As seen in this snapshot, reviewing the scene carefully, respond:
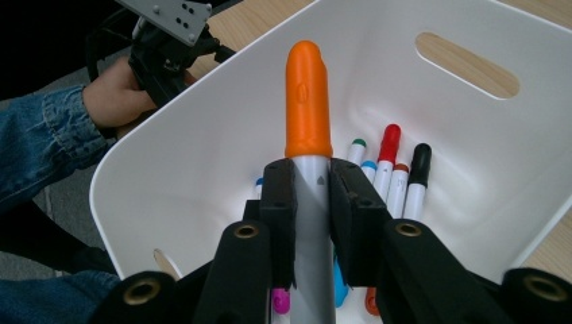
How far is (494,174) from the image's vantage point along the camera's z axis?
248mm

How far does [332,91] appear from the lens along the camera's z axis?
0.288 metres

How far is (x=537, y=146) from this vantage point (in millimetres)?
203

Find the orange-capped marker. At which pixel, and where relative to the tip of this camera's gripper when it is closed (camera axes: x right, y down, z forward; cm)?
[308,107], offset (-0.1, -2.6, -0.5)

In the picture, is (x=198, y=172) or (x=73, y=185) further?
(x=73, y=185)

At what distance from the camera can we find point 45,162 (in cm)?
29.4

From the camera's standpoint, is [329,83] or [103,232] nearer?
[103,232]

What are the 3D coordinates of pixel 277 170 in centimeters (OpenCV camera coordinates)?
(-0.3, 0.3, 9.4)

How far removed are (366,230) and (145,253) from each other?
14.4 cm

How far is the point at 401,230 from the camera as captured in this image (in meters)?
0.070

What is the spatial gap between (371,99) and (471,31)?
0.376 feet

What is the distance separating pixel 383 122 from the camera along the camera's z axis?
0.307 metres

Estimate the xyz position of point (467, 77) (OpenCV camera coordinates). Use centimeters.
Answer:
(20.6, -9.5, 33.0)

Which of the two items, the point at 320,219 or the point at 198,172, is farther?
the point at 198,172

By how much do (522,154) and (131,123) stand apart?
36.6 cm

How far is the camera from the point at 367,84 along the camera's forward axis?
0.292m

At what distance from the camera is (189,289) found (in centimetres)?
6.3

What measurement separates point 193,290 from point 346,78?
0.852 ft
